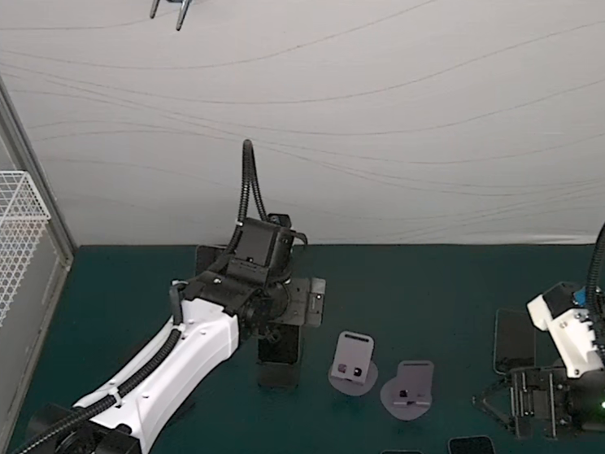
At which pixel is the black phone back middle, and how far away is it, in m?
(276, 348), 1.009 m
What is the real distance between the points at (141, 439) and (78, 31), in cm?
72.3
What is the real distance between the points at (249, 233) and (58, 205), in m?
0.67
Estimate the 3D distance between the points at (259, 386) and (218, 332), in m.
0.47
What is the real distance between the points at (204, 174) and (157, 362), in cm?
66.8
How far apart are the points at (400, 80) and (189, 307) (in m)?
0.58
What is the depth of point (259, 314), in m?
0.66
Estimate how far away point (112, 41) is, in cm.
92.4
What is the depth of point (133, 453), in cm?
45.9
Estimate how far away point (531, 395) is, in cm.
55.8
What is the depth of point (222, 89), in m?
0.99
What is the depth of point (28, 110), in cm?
101.8
